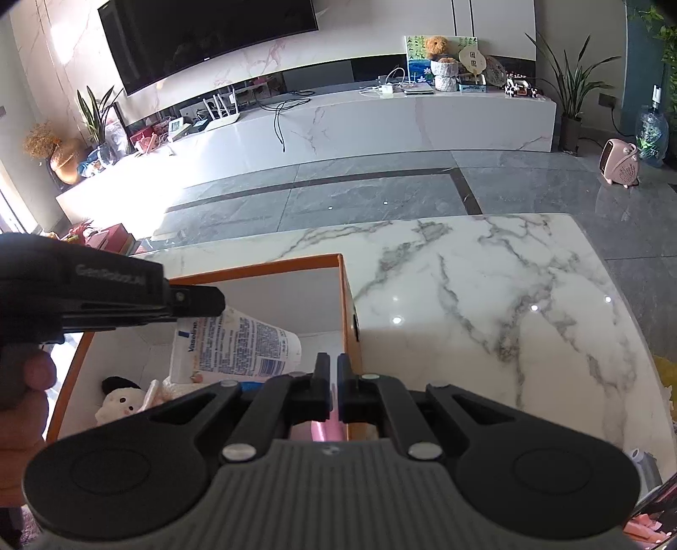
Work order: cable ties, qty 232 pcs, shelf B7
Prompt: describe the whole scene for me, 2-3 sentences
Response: A black gripper is in the foreground over a marble-patterned table, next to an open white box with an orange rim that has a few items in it. Behind it is a living room with grey floor tiles, a long low white cabinet and a wall-mounted TV. Potted plants stand at both ends of the cabinet.

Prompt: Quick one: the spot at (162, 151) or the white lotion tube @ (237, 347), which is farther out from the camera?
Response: The spot at (162, 151)

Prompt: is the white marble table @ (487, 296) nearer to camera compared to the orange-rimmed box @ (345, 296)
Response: No

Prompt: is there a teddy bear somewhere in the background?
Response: Yes, on the cabinet.

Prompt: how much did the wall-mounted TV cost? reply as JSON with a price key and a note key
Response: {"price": null, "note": "can't tell the price from a photo"}

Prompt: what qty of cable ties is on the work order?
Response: 232 pcs

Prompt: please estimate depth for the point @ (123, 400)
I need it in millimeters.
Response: ~258 mm

